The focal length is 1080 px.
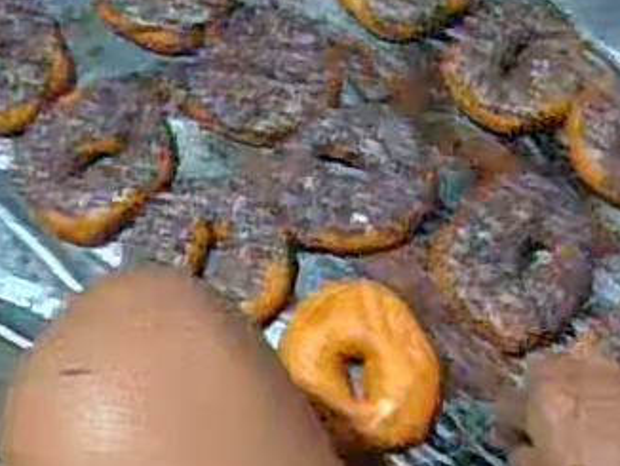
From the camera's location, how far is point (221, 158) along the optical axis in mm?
699

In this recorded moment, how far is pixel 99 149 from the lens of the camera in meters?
0.714

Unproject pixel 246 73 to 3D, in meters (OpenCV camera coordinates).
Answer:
(-0.043, -0.107, 0.718)

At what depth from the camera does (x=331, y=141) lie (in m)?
0.697

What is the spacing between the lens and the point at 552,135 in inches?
27.44

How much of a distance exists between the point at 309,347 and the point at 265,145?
0.136 metres

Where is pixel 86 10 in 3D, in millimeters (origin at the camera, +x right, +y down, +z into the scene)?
(-155, -154, 744)

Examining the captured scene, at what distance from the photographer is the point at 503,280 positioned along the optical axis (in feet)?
2.142

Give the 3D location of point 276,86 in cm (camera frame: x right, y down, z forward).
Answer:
(-2.2, -9.6, 70.7)

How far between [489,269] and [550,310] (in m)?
0.047

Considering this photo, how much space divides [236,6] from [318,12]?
0.058m

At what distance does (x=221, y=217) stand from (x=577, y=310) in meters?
0.229

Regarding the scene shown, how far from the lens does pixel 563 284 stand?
677 millimetres

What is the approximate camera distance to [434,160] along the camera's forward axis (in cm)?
69.7

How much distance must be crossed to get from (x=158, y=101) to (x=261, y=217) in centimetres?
11.8

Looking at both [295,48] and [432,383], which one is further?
[295,48]

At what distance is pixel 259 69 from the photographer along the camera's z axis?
2.355 feet

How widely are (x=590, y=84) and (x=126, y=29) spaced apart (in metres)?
0.317

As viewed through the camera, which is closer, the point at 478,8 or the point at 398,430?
the point at 398,430

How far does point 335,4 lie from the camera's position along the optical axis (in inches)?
28.92
